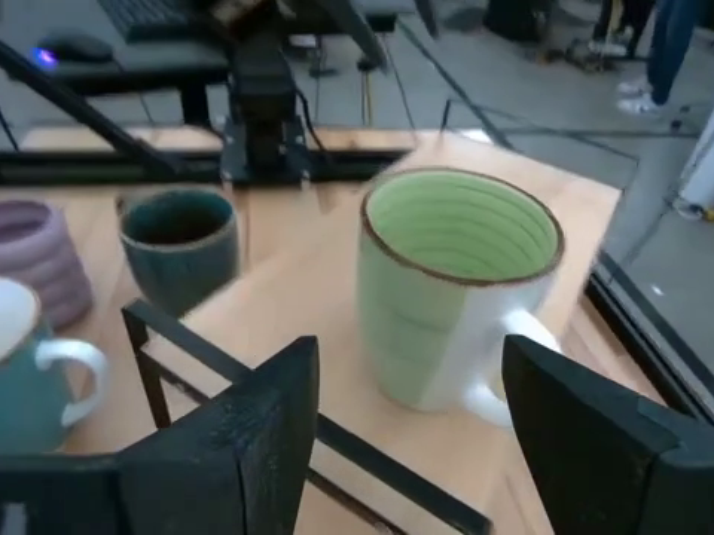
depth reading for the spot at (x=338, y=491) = 22.4cm
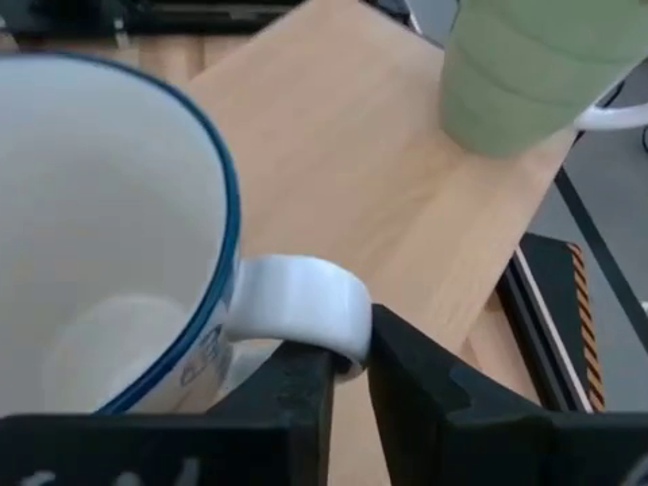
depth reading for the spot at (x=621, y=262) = 155.5cm
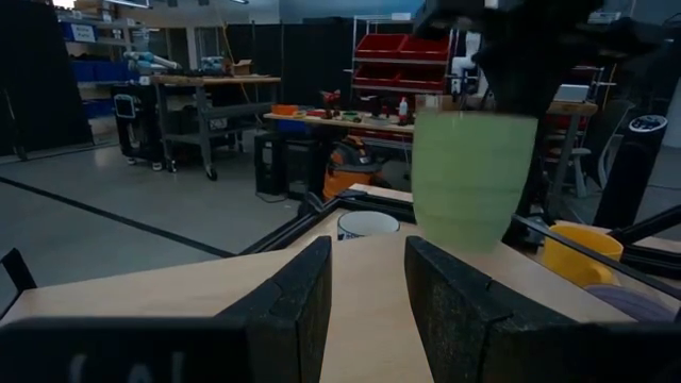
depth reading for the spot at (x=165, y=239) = 238.2cm
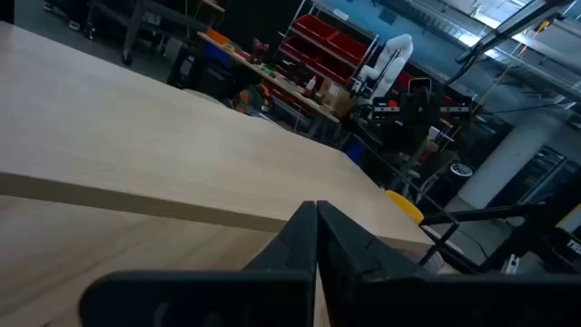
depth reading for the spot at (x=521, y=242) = 66.8cm
